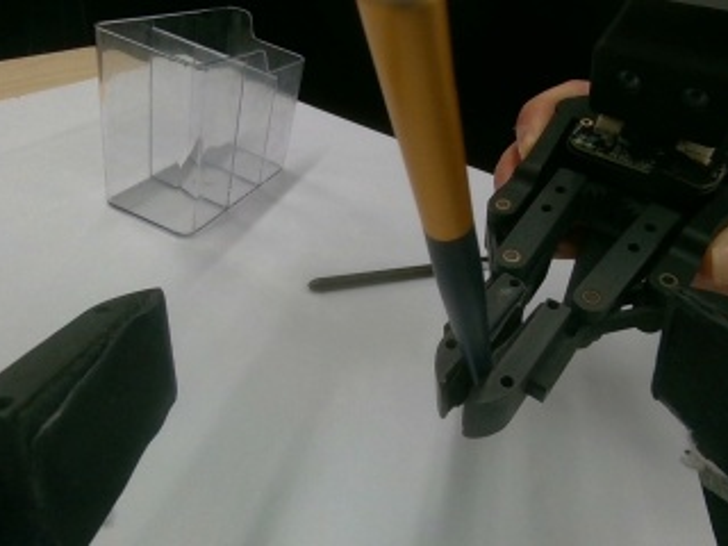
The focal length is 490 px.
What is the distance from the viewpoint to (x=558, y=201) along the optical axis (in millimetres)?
155

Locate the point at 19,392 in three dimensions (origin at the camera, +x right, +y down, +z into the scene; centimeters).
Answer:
(-4.0, 1.4, 5.6)

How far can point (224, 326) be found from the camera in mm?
239

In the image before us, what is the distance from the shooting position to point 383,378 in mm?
241

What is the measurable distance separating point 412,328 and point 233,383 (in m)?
0.106

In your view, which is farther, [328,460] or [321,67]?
[321,67]

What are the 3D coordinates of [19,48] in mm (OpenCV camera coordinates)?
(-737, -479, 1040)

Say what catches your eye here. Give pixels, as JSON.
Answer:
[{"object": "brush", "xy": [428, 160]}]

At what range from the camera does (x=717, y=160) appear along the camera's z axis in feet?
0.480

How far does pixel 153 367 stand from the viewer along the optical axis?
0.265ft

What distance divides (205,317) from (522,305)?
0.521 ft

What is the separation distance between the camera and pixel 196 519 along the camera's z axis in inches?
6.62

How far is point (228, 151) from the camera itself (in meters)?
0.286

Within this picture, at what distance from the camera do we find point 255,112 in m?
0.295

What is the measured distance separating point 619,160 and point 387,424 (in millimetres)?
142

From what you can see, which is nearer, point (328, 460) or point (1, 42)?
point (328, 460)

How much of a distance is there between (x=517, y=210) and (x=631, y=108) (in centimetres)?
4.4

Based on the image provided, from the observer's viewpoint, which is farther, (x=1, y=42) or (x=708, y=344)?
(x=1, y=42)
